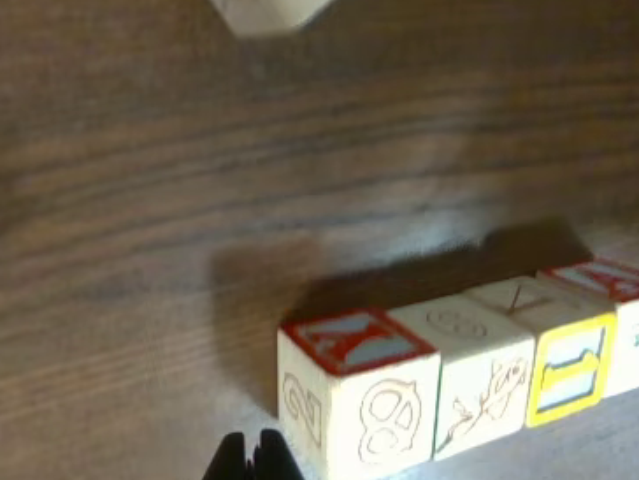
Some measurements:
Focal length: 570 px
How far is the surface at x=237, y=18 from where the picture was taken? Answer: 115 mm.
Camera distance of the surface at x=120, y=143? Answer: 118 mm.
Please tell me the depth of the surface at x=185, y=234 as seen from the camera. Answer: 130 mm.
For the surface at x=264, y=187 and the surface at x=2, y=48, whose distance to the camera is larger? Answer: The surface at x=264, y=187.
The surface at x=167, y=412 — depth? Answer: 140 mm.
